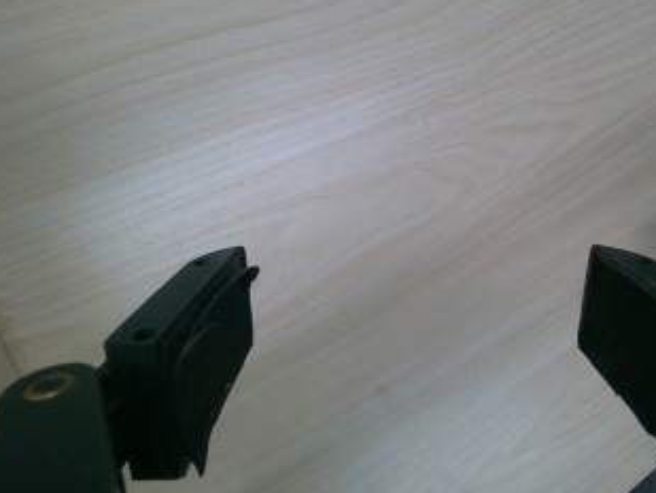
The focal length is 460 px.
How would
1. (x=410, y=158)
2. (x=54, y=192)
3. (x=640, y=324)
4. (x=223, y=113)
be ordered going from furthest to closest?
1. (x=410, y=158)
2. (x=223, y=113)
3. (x=54, y=192)
4. (x=640, y=324)

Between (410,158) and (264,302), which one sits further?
(410,158)

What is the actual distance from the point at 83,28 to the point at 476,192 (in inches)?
9.11

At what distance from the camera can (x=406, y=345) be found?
0.263m

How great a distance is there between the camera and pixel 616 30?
0.318 metres

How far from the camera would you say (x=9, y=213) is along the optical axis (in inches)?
8.87

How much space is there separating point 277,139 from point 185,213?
0.207ft

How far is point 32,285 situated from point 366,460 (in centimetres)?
18.9

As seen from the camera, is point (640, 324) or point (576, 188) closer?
point (640, 324)

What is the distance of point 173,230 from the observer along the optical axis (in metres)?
0.241

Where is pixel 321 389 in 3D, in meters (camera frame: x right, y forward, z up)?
(-0.003, 0.251, -0.078)

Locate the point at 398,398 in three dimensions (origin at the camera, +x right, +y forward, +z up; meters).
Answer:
(0.040, 0.260, -0.087)

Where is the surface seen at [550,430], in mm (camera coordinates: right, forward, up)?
(142, 280, -117)

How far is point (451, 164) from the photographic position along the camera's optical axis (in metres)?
0.279

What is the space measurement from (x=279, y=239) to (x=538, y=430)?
0.200 meters

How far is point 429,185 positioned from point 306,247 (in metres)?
0.085

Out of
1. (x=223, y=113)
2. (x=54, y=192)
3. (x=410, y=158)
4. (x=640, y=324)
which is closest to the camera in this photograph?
(x=640, y=324)

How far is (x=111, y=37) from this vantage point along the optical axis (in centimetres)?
24.1

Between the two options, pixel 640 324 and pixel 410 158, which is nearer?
pixel 640 324

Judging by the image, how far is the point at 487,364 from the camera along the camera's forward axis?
274mm

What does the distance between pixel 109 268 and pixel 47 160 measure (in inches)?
2.31

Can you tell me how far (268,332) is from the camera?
247mm

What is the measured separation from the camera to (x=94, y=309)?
0.230 meters
